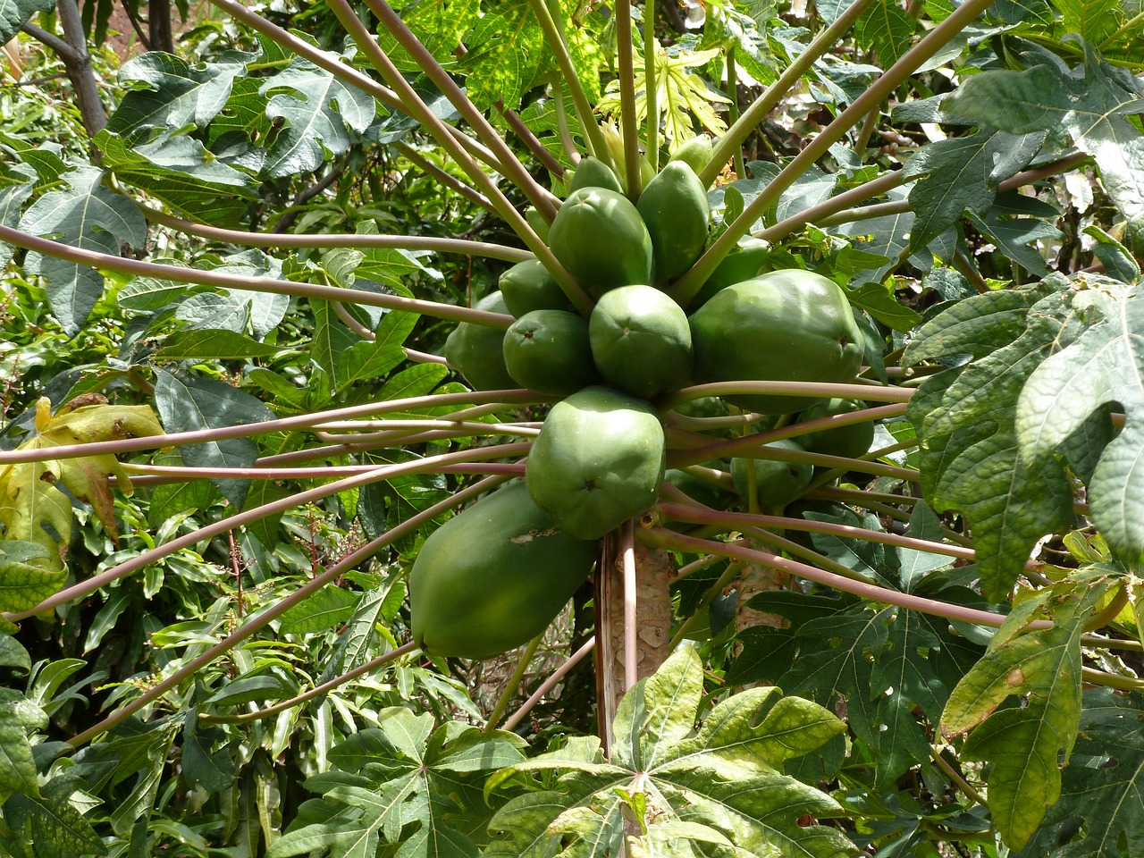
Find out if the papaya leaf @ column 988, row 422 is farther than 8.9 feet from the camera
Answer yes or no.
no
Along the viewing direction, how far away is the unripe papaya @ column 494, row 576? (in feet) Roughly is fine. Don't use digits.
five feet
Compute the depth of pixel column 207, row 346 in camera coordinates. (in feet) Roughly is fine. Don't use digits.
five feet
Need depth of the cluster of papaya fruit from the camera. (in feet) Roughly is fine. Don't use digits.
five feet
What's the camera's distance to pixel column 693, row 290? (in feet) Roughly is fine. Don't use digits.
five feet
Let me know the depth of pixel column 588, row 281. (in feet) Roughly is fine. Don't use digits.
five feet
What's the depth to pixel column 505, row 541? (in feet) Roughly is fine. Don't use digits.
five feet
